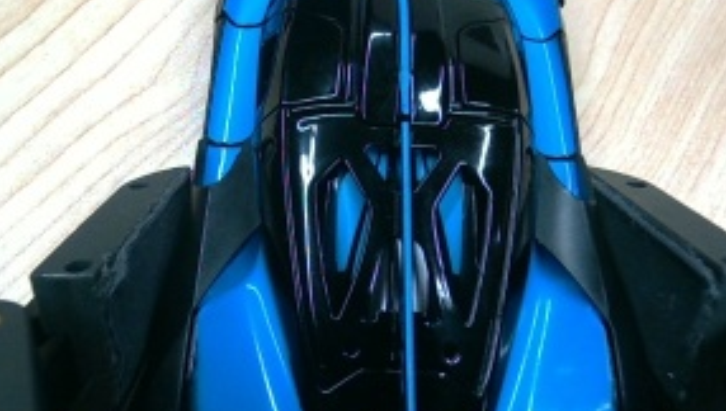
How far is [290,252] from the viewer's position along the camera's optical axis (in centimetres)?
8.0

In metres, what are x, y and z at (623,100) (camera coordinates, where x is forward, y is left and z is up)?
(0.134, -0.062, 0.025)

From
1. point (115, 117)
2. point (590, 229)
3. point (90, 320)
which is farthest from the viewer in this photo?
point (115, 117)

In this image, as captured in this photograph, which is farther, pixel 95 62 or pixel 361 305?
pixel 95 62

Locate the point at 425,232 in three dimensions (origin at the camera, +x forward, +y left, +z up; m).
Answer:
(0.081, -0.009, -0.004)

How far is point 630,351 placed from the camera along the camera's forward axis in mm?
80

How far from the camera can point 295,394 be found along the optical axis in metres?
0.07

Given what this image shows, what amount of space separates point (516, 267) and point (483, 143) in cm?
2.0

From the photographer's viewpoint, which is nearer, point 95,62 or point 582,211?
point 582,211

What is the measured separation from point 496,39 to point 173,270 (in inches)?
2.55

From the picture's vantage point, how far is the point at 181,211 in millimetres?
89

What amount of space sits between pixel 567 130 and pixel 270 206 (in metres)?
0.05

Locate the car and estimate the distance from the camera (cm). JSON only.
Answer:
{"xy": [402, 176], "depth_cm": 8.3}

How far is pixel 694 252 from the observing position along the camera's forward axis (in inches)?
2.84

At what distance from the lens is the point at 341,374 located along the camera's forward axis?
2.97 inches

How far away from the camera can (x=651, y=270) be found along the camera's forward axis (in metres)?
0.08

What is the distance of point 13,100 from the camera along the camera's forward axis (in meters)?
0.13
